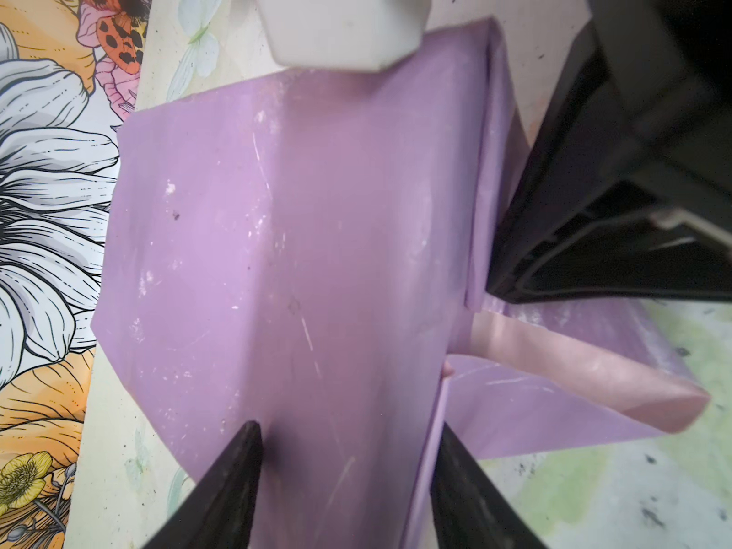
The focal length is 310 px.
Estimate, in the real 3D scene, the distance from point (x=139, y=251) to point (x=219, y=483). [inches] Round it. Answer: Around 5 inches, point to point.
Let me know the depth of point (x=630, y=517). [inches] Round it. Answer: It's 4 inches away.
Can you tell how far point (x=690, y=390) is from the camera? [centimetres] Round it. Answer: 10 centimetres.
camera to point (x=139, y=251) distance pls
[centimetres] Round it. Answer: Somewhere near 15 centimetres.
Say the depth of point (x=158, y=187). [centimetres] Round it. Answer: Roughly 14 centimetres.
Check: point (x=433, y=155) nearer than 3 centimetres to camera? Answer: no
